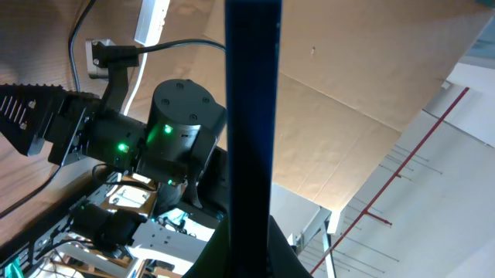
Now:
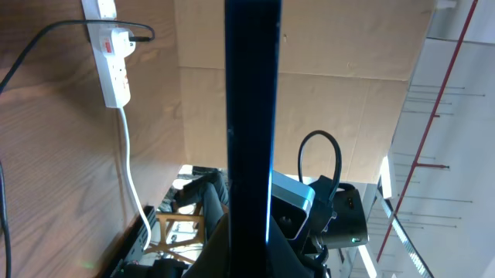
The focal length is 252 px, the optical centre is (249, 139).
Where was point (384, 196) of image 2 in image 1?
[328, 231]
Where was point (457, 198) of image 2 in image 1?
[387, 254]
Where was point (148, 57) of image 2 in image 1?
[185, 12]
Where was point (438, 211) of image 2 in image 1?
[368, 260]
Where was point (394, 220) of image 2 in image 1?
[328, 255]
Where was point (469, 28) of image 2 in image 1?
[451, 111]
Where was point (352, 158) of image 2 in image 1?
[326, 183]
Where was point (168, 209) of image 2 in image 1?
hidden
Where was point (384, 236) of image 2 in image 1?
[313, 267]
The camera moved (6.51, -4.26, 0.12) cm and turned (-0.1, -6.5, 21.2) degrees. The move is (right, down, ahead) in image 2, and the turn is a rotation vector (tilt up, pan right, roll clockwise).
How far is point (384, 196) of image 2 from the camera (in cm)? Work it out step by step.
In image 1: (328, 231)
Lens distortion: small
Without the rotation = (328, 231) rotated by (0.1, 6.5, -21.2) degrees = (390, 193)
Parallax in x = 390 - 384 = 6 px, too small to triangulate
Estimated depth ~ 342.4 cm
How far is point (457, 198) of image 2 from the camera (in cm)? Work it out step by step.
In image 1: (387, 254)
Lens distortion: small
Without the rotation = (387, 254) rotated by (0.1, 6.5, -21.2) degrees = (462, 195)
Parallax in x = 462 - 457 = 5 px, too small to triangulate
Estimated depth ~ 322.3 cm
